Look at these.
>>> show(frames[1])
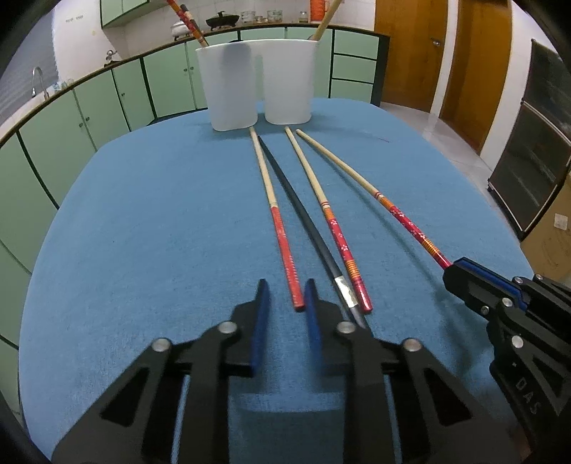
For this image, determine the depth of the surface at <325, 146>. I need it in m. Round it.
The camera's distance to the surface at <325, 146> comes out to 0.23 meters.

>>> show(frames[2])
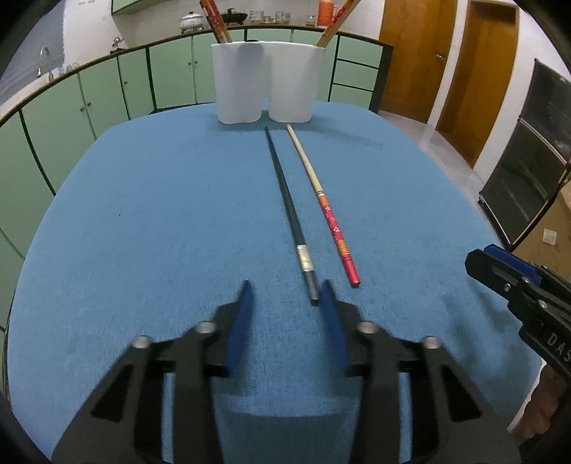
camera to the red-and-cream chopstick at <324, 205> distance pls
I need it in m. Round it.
The red-and-cream chopstick at <324, 205> lies at roughly 0.17 meters from the camera.

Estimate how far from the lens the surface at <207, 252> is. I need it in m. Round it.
From the lens, the surface at <207, 252> is about 0.14 meters away.

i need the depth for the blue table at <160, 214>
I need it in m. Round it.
In this image, the depth of the blue table at <160, 214> is roughly 0.16 meters.

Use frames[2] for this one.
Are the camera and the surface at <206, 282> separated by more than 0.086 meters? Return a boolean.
True

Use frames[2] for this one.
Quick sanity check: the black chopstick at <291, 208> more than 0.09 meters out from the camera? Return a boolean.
True

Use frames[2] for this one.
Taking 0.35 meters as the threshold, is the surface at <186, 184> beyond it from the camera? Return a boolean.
False

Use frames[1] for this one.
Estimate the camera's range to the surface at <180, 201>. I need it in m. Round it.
The camera's distance to the surface at <180, 201> comes out to 0.18 meters.

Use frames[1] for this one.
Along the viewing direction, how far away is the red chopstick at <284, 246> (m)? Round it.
By my estimate, the red chopstick at <284, 246> is 0.14 meters from the camera.

